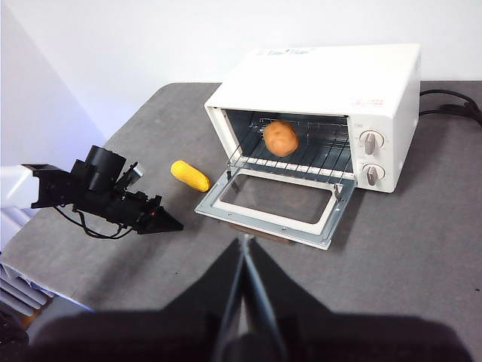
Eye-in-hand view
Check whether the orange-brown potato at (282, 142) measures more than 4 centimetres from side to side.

Yes

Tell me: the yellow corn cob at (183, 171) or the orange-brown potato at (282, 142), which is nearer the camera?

orange-brown potato

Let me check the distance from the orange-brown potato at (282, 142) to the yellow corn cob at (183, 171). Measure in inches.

11.2

